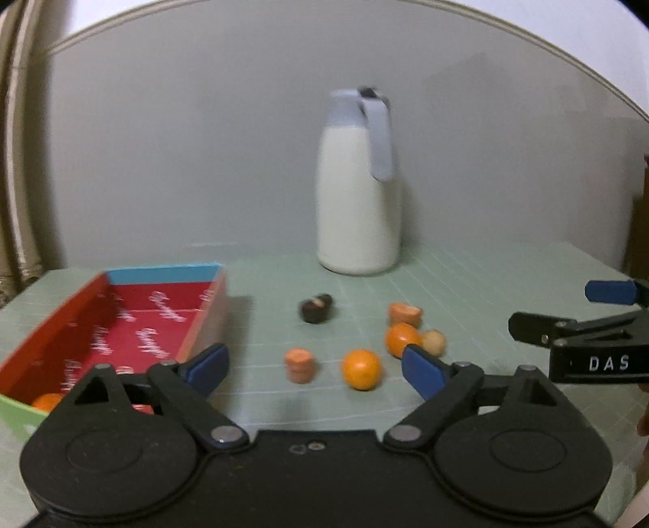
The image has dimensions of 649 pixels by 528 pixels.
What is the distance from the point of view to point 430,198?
0.563m

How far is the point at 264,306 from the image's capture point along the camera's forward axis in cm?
36.0

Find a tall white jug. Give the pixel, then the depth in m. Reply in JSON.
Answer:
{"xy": [359, 195], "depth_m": 0.389}

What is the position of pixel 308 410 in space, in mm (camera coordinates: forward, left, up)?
(211, 7, -100)

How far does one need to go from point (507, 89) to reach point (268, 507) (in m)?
0.772

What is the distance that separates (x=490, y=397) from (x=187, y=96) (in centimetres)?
60.3

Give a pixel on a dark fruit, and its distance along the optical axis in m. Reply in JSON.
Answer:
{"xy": [316, 309], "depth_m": 0.310}

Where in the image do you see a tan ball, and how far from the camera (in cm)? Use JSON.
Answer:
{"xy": [434, 343], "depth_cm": 25.1}

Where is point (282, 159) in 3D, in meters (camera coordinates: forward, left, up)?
(0.514, 0.065, 0.211)

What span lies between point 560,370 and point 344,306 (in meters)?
0.271

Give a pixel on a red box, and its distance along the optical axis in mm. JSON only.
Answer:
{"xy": [122, 325], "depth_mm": 302}

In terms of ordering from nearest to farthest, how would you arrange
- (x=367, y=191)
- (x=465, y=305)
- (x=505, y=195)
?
(x=465, y=305), (x=367, y=191), (x=505, y=195)

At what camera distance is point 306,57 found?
0.447 meters

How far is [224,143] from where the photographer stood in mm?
492

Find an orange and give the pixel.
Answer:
(47,401)

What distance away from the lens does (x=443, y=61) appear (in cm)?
45.9

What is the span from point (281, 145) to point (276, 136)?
18 millimetres

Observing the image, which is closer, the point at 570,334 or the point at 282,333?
the point at 570,334

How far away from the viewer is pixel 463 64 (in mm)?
462

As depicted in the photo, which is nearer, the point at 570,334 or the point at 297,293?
the point at 570,334

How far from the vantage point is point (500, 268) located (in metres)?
0.453

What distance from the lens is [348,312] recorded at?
0.345 m
